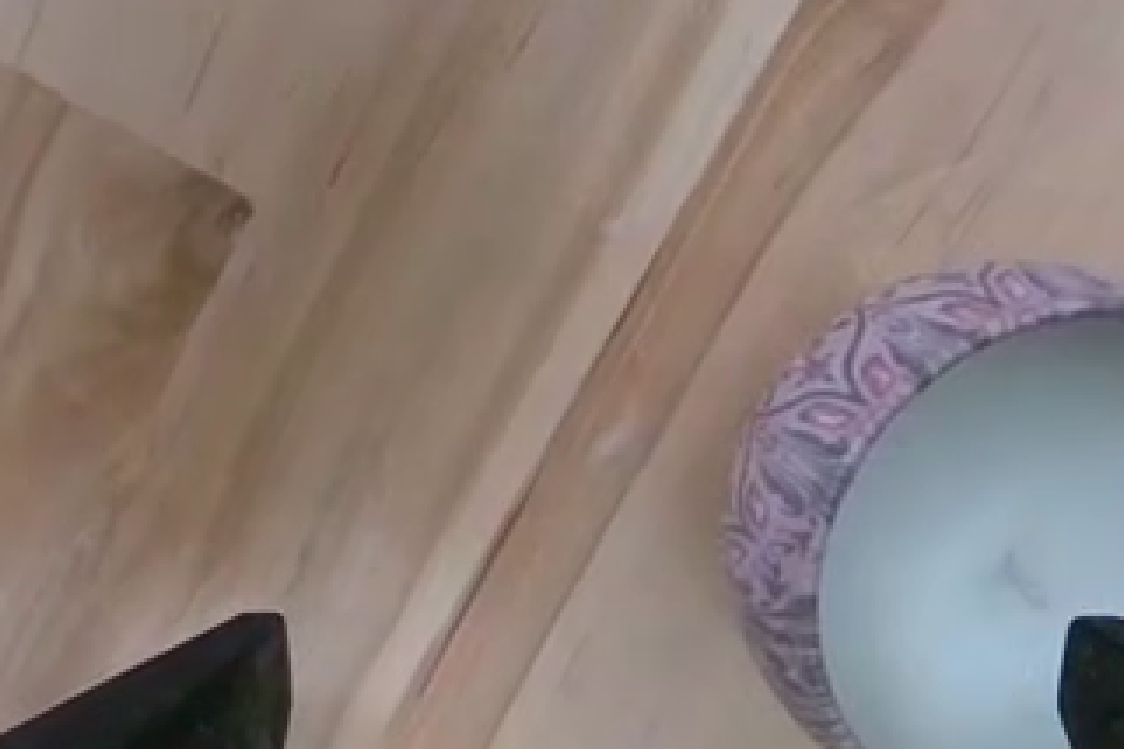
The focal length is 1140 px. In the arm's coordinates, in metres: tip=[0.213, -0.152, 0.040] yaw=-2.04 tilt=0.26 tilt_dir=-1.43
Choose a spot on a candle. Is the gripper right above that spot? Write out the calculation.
Candle: pixel (1059, 498)
Going straight down, the gripper lands at: (578, 558)
Offset right in the image ≈ 0.045 m
Offset up in the image ≈ 0.014 m
Image right, in the arm's axes = (cos(yaw), sin(yaw)) = (cos(-2.04), sin(-2.04)) = (-0.452, -0.892)
Image up, in the arm's axes = (-sin(yaw), cos(yaw)) = (0.892, -0.452)
Move = offset right × image right + offset up × image up = 0.045 × (-0.452, -0.892) + 0.014 × (0.892, -0.452) = (-0.008, -0.046) m
New position = tip + move = (0.213, -0.152) + (-0.008, -0.046) = (0.205, -0.198) m
Length of the move = √((-0.008)² + (-0.046)²) = 0.047 m
Lined up (within 0.02 m)? 0.047 ≥ 0.02, so no
